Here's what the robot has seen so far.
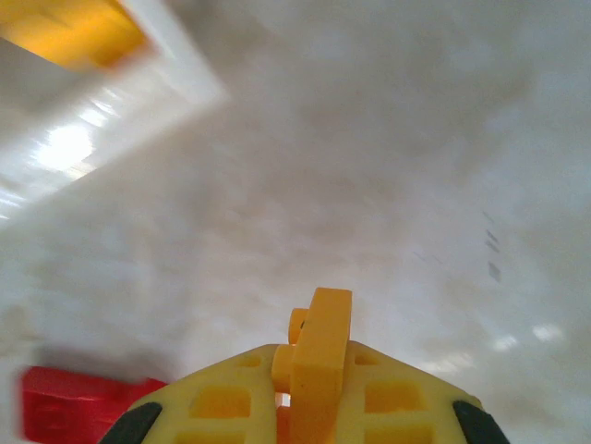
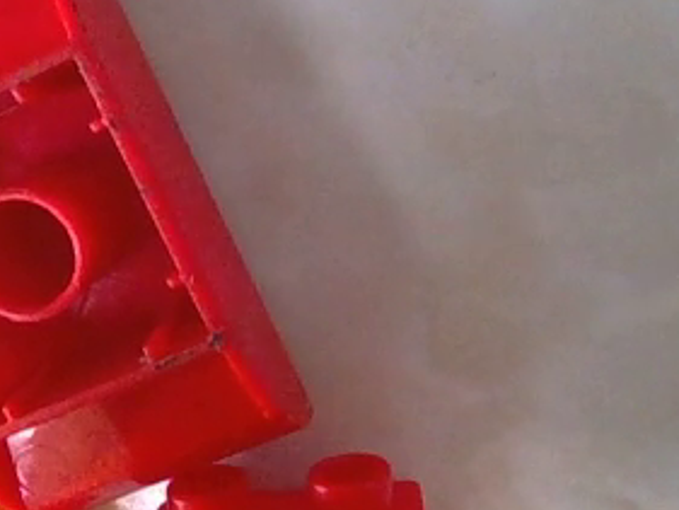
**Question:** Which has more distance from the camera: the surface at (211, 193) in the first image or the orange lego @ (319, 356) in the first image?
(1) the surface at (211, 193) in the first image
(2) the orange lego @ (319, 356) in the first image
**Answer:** 1

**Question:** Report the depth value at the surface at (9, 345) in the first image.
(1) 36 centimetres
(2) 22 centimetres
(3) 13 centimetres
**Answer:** 2

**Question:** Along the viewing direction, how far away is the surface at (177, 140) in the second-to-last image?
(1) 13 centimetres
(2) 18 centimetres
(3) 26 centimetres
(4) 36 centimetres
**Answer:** 2

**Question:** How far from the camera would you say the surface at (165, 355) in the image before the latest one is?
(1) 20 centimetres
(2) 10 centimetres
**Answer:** 1

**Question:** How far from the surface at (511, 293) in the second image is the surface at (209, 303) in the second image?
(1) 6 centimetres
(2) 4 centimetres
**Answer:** 2

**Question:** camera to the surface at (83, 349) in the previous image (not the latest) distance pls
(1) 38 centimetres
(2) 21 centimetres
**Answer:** 2

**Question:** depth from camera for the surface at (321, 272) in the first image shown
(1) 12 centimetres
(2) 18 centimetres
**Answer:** 2

